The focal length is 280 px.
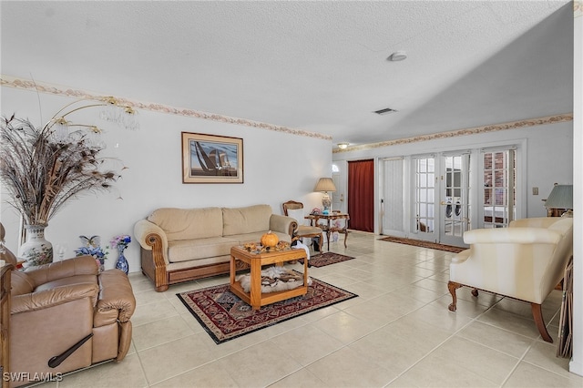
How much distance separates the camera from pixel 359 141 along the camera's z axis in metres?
7.06

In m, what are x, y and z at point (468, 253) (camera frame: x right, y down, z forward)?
(1.91, 0.64, 3.00)

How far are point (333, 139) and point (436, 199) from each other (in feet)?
8.81

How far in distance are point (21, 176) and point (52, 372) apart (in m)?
1.96

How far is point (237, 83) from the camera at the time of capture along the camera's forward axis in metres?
3.33

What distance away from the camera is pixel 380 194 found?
7270 millimetres

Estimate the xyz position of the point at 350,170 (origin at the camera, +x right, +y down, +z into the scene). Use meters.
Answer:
(1.69, -0.67, 8.02)

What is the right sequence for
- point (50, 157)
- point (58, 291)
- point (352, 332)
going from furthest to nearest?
point (50, 157), point (352, 332), point (58, 291)

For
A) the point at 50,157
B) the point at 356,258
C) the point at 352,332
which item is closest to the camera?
the point at 352,332

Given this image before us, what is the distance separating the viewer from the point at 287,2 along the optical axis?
6.25 ft

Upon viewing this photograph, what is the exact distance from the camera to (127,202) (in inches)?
153

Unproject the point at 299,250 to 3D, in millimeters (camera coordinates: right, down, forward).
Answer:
(86, 626, 3104)

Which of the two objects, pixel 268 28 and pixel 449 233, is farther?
pixel 449 233

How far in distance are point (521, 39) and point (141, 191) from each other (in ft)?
15.1

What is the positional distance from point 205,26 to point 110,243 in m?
3.03

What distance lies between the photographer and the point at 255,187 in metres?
5.17

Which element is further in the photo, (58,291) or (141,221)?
(141,221)

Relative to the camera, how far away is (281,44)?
2439 millimetres

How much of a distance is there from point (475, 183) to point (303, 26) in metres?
5.07

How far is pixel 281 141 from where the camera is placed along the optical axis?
5.55 metres

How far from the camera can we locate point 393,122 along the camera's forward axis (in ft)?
16.9

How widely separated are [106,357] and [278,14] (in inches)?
105

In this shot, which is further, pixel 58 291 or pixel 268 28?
pixel 268 28
